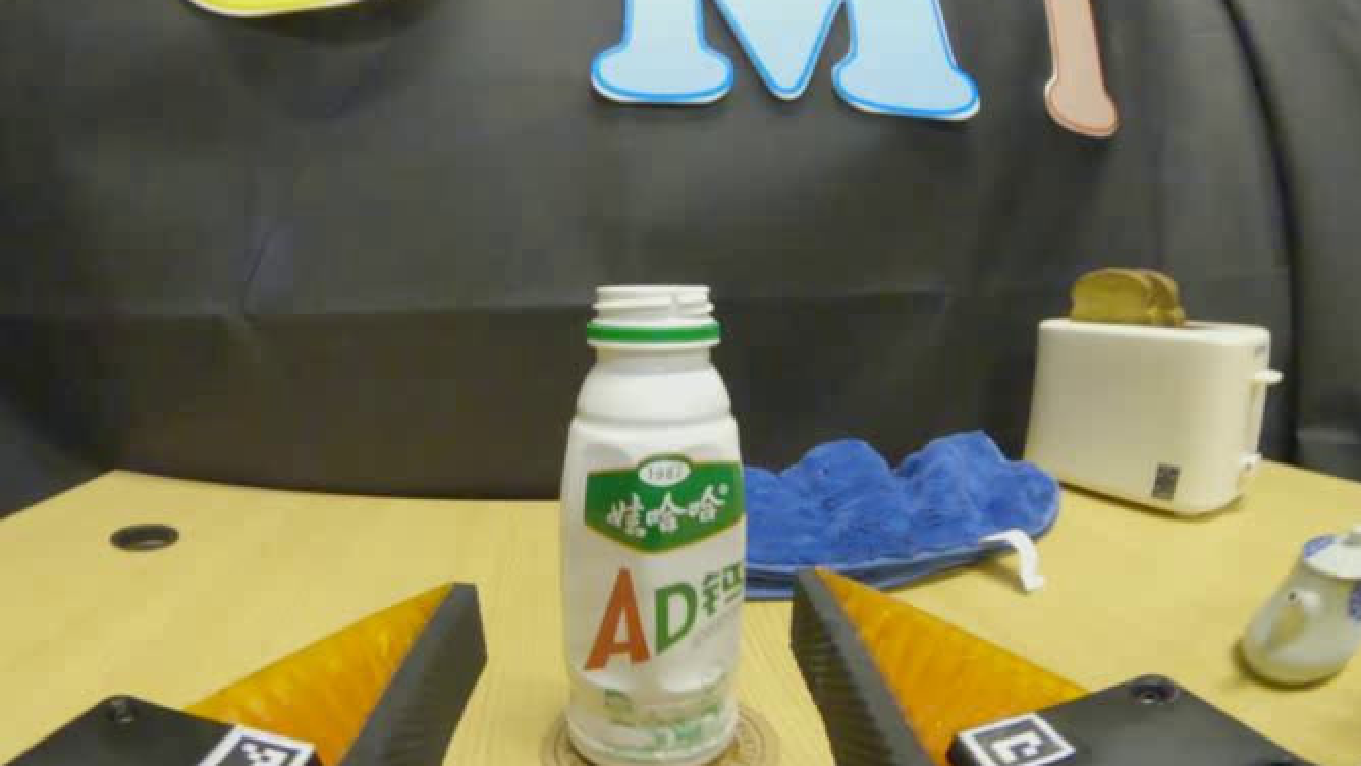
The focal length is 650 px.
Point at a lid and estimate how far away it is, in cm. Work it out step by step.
Pixel: (642, 314)
Endpoints: (595, 314), (712, 314)
Span in pixels = 712 - 595 = 117 px
True span ≈ 3.5 cm
Depth = focal length × true span / span in pixels = 650 × 3.5 / 117 = 19.4 cm
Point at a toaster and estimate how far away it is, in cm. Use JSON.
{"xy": [1150, 392], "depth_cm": 40.7}
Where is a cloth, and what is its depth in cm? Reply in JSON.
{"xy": [858, 518], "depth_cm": 38.9}
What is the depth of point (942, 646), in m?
0.098
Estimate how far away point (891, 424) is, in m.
0.586
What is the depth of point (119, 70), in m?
0.463
